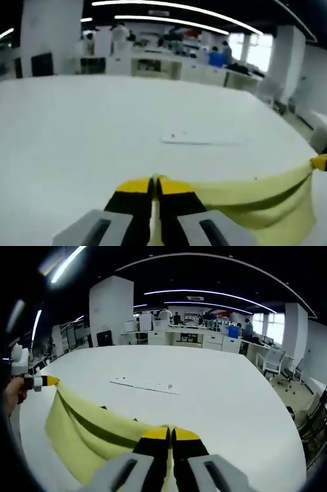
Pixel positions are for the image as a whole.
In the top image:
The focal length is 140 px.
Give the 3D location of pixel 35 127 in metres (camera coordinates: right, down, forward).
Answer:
(-0.387, 0.018, 0.302)

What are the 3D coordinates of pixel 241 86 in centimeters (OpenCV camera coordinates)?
(169.4, -76.2, 267.0)

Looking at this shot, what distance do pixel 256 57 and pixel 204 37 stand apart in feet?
7.681

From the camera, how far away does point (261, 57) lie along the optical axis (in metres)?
3.748

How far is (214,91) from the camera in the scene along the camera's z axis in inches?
31.64

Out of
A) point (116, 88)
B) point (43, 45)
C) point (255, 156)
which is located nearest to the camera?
point (255, 156)

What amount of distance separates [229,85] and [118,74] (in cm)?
264.1

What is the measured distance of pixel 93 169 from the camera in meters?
0.242

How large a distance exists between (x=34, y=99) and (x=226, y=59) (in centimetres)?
482.7

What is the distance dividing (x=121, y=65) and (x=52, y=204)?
2.074 m

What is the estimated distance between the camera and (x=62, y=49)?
70.97 inches

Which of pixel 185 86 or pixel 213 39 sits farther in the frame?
pixel 213 39

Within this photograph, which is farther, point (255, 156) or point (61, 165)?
point (255, 156)

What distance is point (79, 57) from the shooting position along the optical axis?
1794 millimetres

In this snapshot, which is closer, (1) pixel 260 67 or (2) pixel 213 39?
(1) pixel 260 67

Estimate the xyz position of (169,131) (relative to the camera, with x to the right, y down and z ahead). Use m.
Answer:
(0.016, 0.023, 0.391)

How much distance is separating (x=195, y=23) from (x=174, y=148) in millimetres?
6274

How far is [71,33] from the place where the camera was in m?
1.906

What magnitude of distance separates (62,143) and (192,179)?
1.012 ft

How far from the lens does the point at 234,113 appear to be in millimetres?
566

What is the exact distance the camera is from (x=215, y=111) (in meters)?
0.552

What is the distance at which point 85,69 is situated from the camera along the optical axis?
222.0 centimetres

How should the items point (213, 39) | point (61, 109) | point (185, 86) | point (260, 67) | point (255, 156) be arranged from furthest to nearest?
point (213, 39) → point (260, 67) → point (185, 86) → point (61, 109) → point (255, 156)
